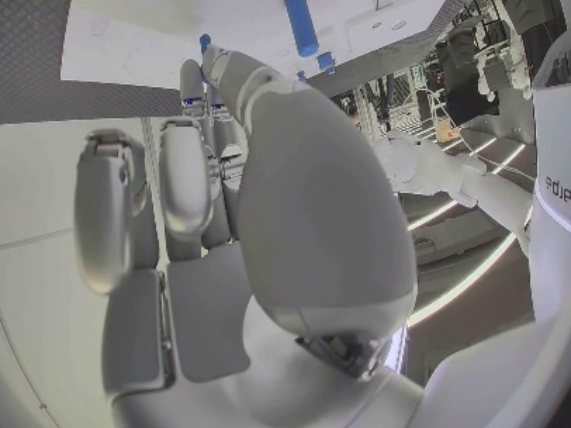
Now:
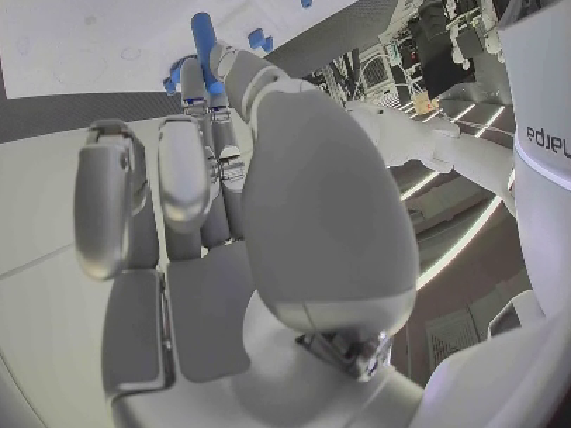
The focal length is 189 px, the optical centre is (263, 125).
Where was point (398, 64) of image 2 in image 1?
[423, 87]
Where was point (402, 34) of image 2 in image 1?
[429, 57]
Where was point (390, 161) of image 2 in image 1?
[421, 190]
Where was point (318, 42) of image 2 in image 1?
[365, 66]
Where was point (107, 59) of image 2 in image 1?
[183, 58]
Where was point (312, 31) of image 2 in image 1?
[366, 57]
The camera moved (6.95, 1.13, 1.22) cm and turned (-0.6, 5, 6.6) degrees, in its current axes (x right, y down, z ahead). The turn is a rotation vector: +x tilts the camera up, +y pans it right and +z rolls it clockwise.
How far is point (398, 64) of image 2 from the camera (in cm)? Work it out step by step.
In image 1: (423, 87)
Lens distortion: too large to triangulate
Depth: about 246.8 cm
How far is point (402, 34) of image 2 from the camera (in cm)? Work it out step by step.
In image 1: (429, 57)
Lens distortion: too large to triangulate
Depth: about 234.9 cm
